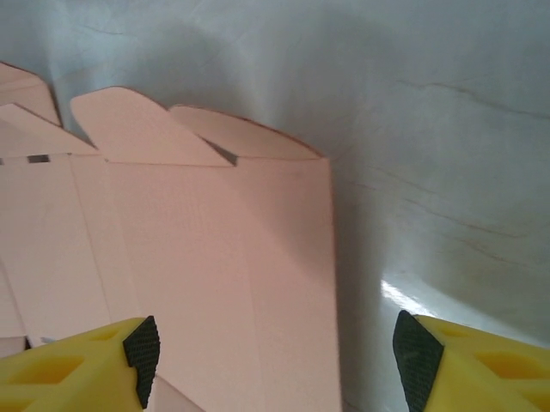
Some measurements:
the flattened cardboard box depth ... 14.3 cm
